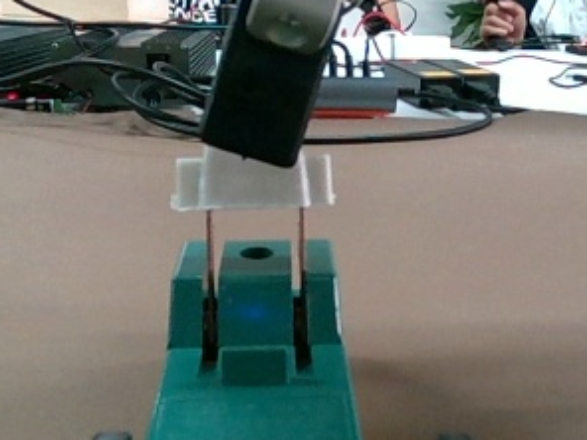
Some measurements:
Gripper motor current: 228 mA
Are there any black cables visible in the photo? Yes, there are.
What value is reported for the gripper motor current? 228 mA.
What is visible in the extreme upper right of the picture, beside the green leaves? A person's hand.
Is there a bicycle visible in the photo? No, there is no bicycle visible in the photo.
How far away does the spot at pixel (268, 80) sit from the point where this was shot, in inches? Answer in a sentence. It's about 6.0 inches away.
